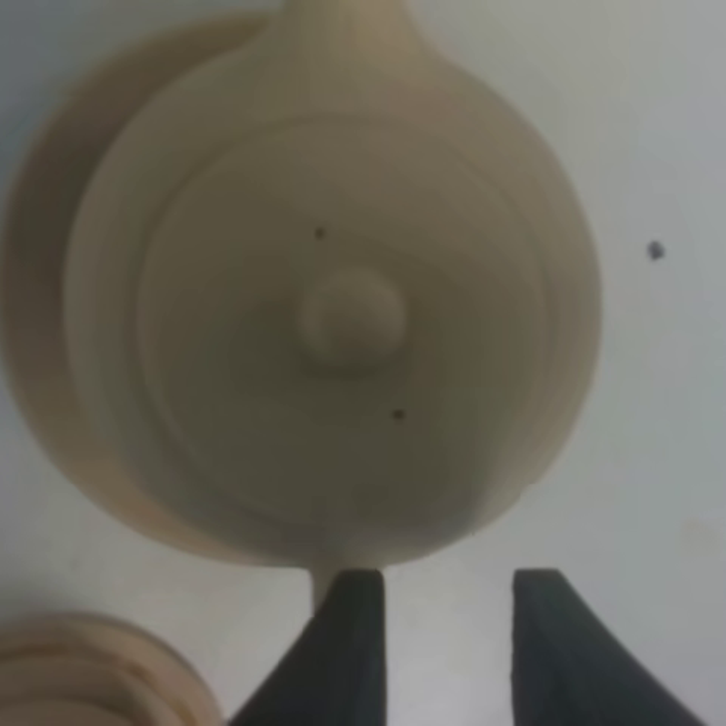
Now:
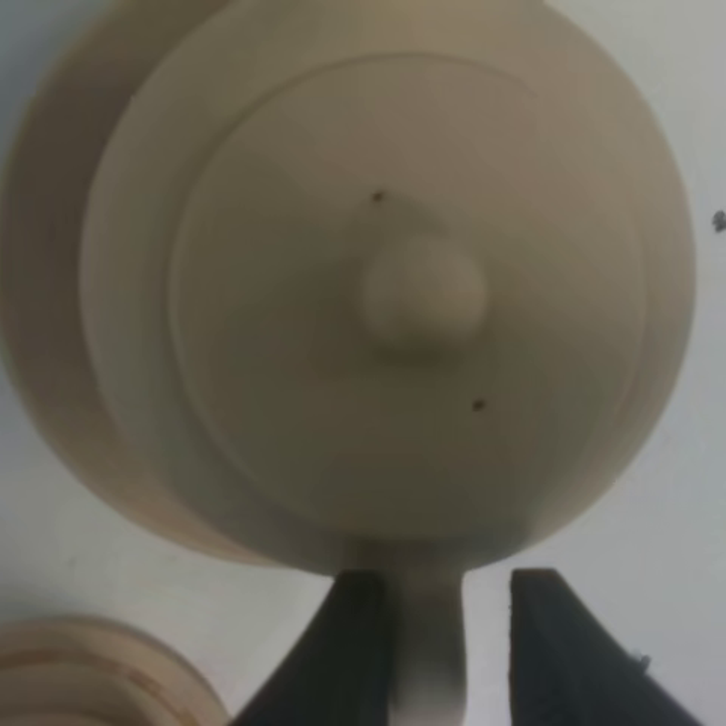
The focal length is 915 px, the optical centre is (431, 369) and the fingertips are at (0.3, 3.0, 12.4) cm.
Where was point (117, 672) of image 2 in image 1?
[115, 664]
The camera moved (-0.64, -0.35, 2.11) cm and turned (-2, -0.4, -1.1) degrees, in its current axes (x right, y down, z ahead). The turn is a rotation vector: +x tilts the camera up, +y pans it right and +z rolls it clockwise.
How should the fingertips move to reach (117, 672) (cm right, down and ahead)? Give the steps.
Match in image 1: (115, 664)
Lens distortion: small
Without the rotation = (115, 664) rotated by (2, 0.4, 1.1) degrees = (120, 623)
Parallax in y = 623 - 672 = -49 px
Pixels from centre = 623 - 369 = 254 px
Depth = (focal length * move down - pixels from centre * move ahead) / parallax = (915 * (-0.35) - 254 * 2.11) / (-49) = (-320.25 - 535.94) / (-49) = -856.19 / (-49) = 17.5 cm
Right of the camera = (x - centre x) * depth / focal length = (117 - 431) * 17.5 / 915 = -6.0 cm
Down from the camera = (y - centre y) * depth / focal length = (672 - 369) * 17.5 / 915 = 5.8 cm
From the fingertips = (right, down, depth) - fingertips = (-6.0, 5.8, 17.5) - (0.3, 3.0, 12.4) = (-6.3, 2.8, 5.1) cm
Between the fingers? no
